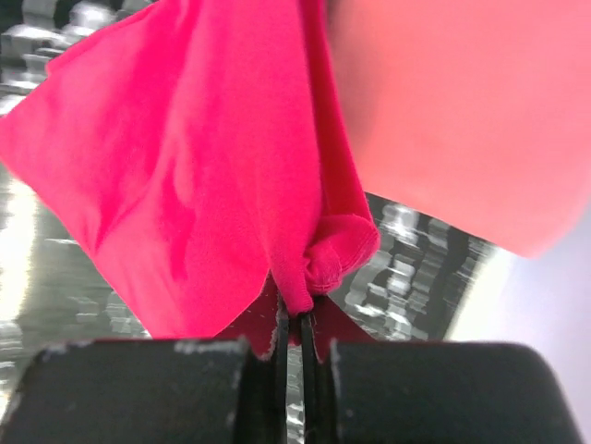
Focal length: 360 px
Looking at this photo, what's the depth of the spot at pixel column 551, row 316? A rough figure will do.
33cm
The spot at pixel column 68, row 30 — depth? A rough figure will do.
22cm
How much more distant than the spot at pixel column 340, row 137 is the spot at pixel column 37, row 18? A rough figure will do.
4cm
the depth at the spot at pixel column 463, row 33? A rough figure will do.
23cm
